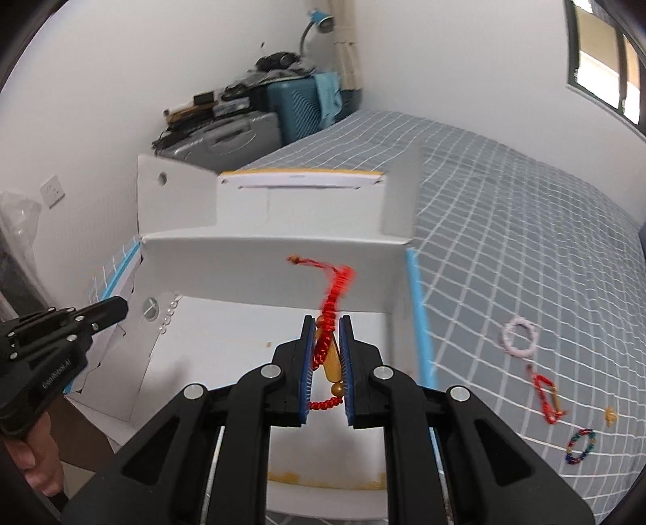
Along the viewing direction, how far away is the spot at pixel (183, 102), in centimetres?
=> 67.9 cm
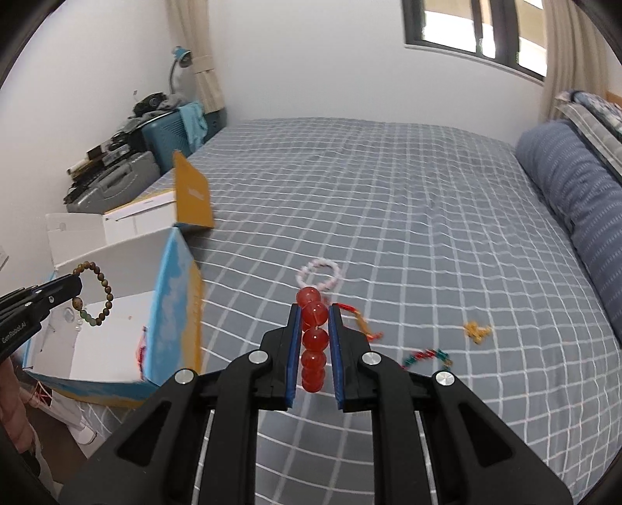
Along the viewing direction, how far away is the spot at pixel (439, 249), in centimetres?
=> 41.8 cm
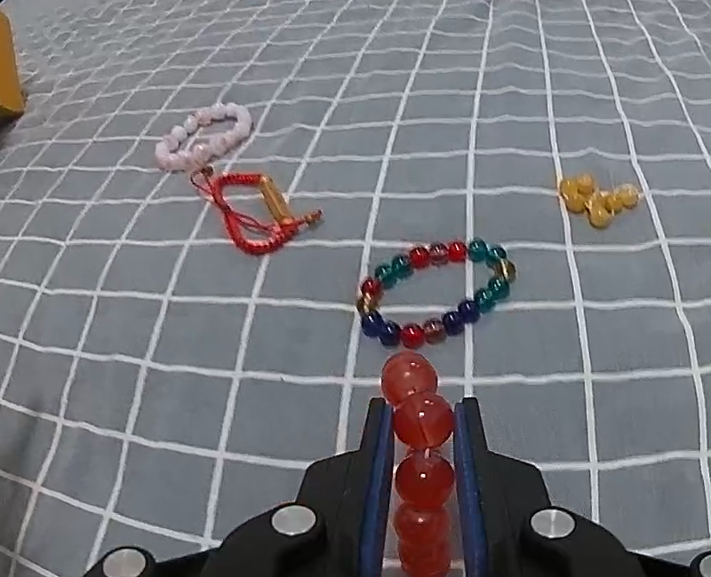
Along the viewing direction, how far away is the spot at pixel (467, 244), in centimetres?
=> 25.8 cm
